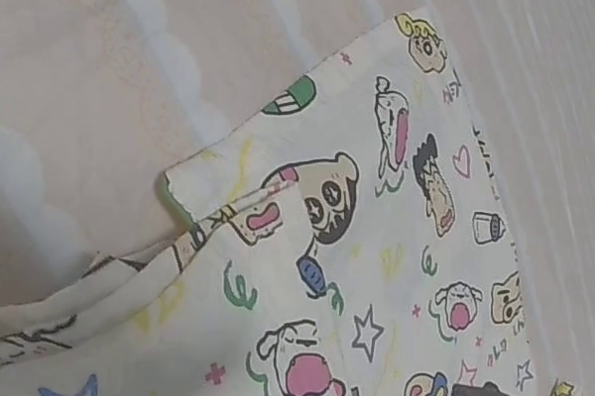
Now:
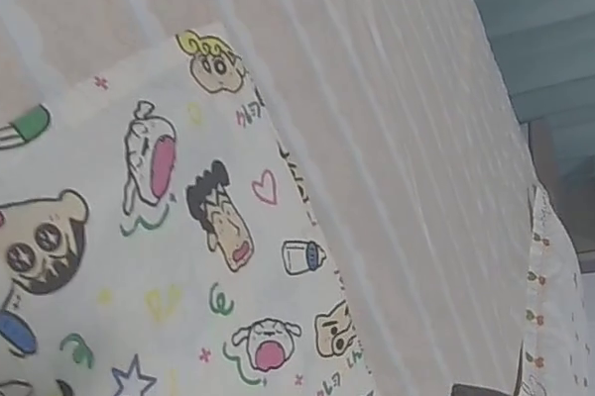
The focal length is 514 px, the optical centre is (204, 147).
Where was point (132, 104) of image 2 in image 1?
[373, 79]
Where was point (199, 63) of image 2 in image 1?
[414, 44]
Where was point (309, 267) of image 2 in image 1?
[492, 238]
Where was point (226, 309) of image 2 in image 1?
[432, 270]
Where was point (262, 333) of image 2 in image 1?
[455, 295]
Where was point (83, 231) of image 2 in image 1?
[355, 189]
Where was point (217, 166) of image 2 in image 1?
[430, 140]
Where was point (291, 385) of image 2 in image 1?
[472, 346]
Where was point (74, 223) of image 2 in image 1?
[349, 182]
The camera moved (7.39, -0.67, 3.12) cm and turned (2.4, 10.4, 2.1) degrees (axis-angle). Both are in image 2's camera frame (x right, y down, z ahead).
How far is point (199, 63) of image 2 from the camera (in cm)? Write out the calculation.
Match in image 1: (414, 44)
Lens distortion: too large to triangulate
Depth ~ 29.1 cm
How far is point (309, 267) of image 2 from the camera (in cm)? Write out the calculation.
Match in image 1: (492, 238)
Lens distortion: too large to triangulate
Depth ~ 33.0 cm
